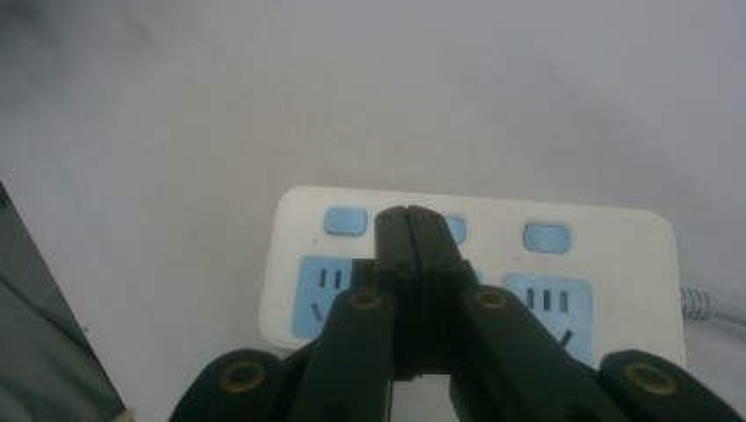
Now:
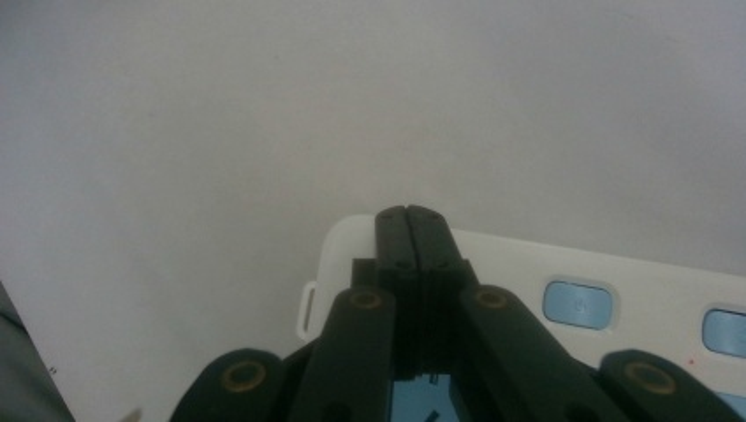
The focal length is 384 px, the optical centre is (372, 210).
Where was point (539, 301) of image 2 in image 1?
hidden
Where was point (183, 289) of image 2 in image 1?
[182, 260]
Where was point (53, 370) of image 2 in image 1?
[86, 329]
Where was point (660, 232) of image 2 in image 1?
[517, 192]
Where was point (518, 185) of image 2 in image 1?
[417, 168]
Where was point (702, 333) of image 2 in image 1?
[523, 240]
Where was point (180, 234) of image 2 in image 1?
[180, 222]
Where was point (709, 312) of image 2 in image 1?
[526, 226]
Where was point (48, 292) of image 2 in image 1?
[82, 272]
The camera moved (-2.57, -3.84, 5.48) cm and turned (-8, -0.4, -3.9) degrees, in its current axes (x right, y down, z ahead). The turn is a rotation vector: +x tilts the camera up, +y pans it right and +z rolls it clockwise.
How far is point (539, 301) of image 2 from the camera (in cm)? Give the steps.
Match in image 1: hidden, so can't triangulate
Estimated depth ≈ 10.6 cm
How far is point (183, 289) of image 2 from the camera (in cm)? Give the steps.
Match in image 1: (182, 260)
Lens distortion: small
With the camera's turn undone = (182, 260) rotated by (8, 0.4, 3.9) degrees = (185, 193)
Disparity in y = 193 − 289 = -96 px
Pixels from centre = 193 − 210 = -17 px
Depth = (focal length × move down − pixels from centre × move ahead) / disparity = (384 × (-3.84) − (-17) × 5.48) / (-96) = (-1474.56 − (-93.16)) / (-96) = -1381.4 / (-96) = 14.4 cm
